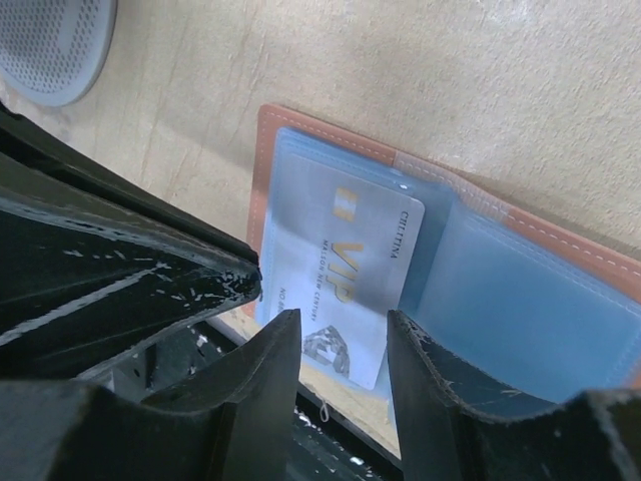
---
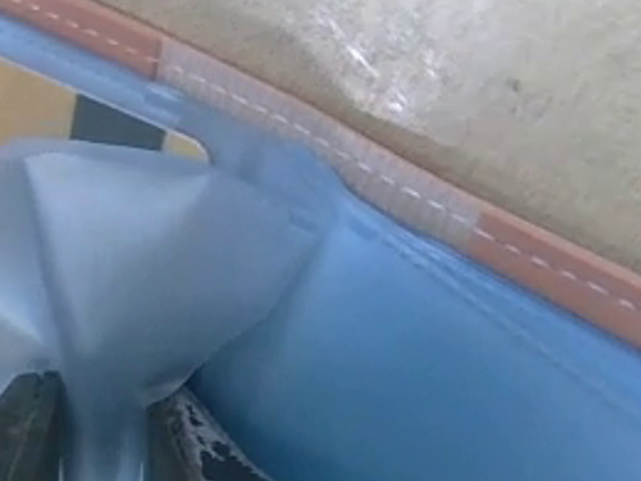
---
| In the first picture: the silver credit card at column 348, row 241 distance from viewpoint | 15.5 centimeters. |
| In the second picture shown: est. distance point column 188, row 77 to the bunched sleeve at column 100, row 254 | 2.5 centimeters. |
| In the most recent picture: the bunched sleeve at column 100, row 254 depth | 12.8 centimeters. |
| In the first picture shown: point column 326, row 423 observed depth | 21.7 centimeters. |
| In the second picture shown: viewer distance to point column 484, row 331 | 12.5 centimeters. |
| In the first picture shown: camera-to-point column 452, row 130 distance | 13.2 centimeters. |
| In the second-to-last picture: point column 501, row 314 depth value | 12.6 centimeters. |
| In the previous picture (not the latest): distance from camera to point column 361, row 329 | 16.6 centimeters. |
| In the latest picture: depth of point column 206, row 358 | 13.6 centimeters. |
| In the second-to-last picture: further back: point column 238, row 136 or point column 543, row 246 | Point column 238, row 136. |
